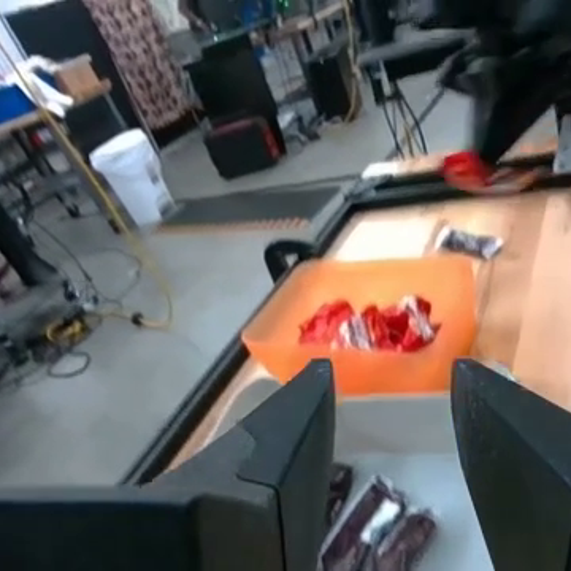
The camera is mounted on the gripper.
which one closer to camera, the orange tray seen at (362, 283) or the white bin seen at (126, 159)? The orange tray, by the look of it.
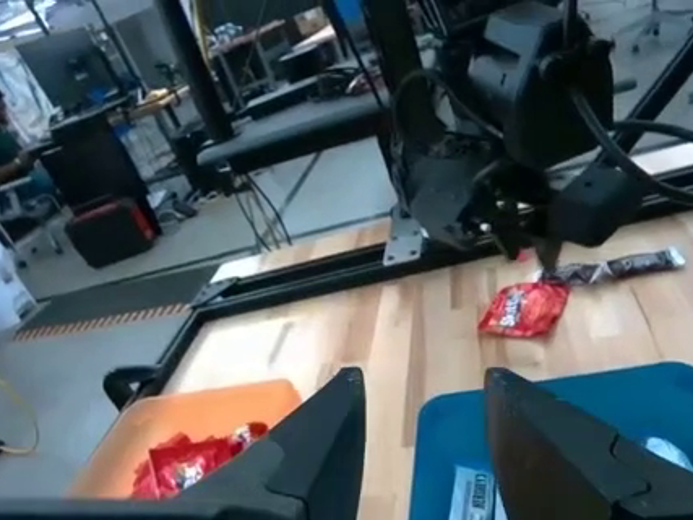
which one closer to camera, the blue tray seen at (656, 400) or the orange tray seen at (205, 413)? The blue tray, by the look of it.
